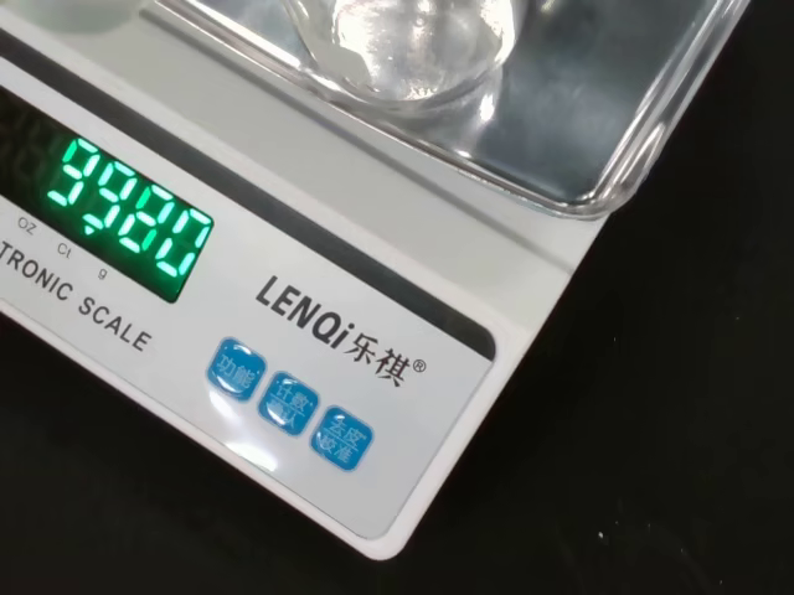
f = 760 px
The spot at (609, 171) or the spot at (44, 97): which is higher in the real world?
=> spot at (609, 171)
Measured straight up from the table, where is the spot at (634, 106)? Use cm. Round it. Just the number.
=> 8
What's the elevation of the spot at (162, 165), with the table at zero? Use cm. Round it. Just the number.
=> 5
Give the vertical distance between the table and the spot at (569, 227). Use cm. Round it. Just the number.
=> 6
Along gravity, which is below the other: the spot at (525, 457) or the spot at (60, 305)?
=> spot at (525, 457)
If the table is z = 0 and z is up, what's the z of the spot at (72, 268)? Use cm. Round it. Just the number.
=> 4
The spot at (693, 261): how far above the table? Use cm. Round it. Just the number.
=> 0
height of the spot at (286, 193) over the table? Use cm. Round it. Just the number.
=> 6
